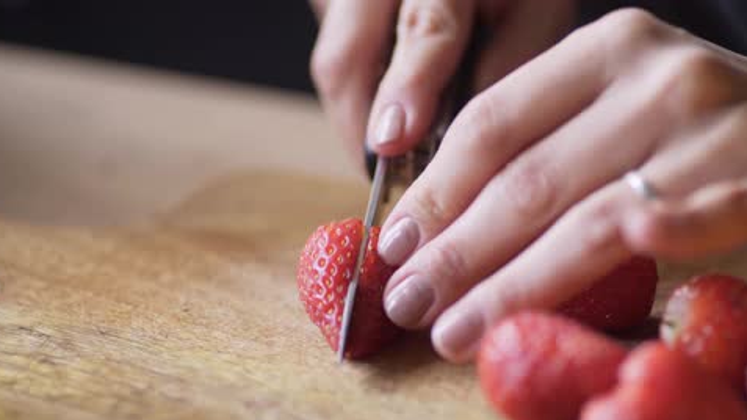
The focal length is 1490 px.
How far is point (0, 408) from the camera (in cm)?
37.6
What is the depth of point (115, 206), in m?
0.55
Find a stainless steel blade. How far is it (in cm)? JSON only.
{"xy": [362, 253], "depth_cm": 40.3}
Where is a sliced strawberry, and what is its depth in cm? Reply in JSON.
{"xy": [334, 287], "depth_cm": 40.1}
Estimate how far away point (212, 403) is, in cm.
37.8
